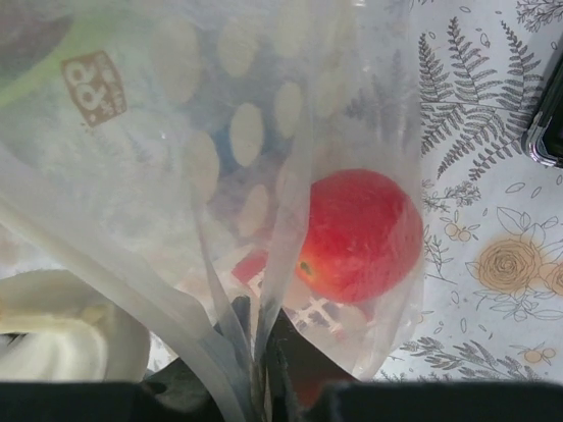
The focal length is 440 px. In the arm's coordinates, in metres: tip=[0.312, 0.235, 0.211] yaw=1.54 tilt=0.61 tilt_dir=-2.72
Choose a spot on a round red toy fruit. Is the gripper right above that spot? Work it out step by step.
Round red toy fruit: at (356, 236)
Going straight down, the gripper lands at: (336, 187)
Offset right in the picture ≈ 0.024 m
Offset up in the picture ≈ -0.008 m
Picture right, in the arm's axes = (cos(yaw), sin(yaw)) = (cos(1.54), sin(1.54)) = (0.031, 1.000)
Picture up, in the arm's axes = (-sin(yaw), cos(yaw)) = (-1.000, 0.031)
Move = offset right × picture right + offset up × picture up = 0.024 × (0.031, 1.000) + (-0.008) × (-1.000, 0.031) = (0.009, 0.024) m
New position = tip + move = (0.312, 0.235) + (0.009, 0.024) = (0.321, 0.259) m
Length of the move = √(0.009² + 0.024²) = 0.026 m
Lined up (within 0.02 m)? 0.026 ≥ 0.02, so no
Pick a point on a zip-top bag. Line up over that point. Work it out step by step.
Zip-top bag: at (249, 153)
Going straight down, the gripper lands at: (336, 187)
Offset right in the picture ≈ -0.060 m
Offset up in the picture ≈ 0.027 m
Picture right, in the arm's axes = (cos(yaw), sin(yaw)) = (cos(1.54), sin(1.54)) = (0.031, 1.000)
Picture up, in the arm's axes = (-sin(yaw), cos(yaw)) = (-1.000, 0.031)
Move = offset right × picture right + offset up × picture up = -0.060 × (0.031, 1.000) + 0.027 × (-1.000, 0.031) = (-0.029, -0.059) m
New position = tip + move = (0.312, 0.235) + (-0.029, -0.059) = (0.283, 0.176) m
Length of the move = √((-0.029)² + (-0.059)²) = 0.066 m
Lined up before the move (within 0.02 m)? 0.066 ≥ 0.02, so no
